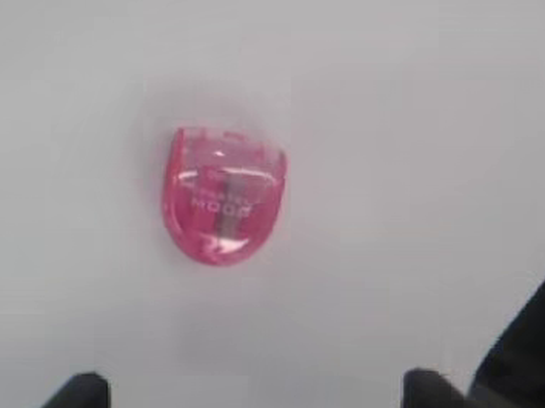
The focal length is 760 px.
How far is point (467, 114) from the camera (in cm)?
24.6
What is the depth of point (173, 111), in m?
0.238
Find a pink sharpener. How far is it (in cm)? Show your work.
Position in the image: (222, 191)
Edges: (211, 266), (231, 133)
Span in the image = sqrt((231 - 211)^2 + (266 - 133)^2) = 134 px
Real span: about 4.0 cm
Depth = focal length * real span / span in the image = 760 * 4.0 / 134 = 22.7 cm
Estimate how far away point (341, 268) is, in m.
0.248
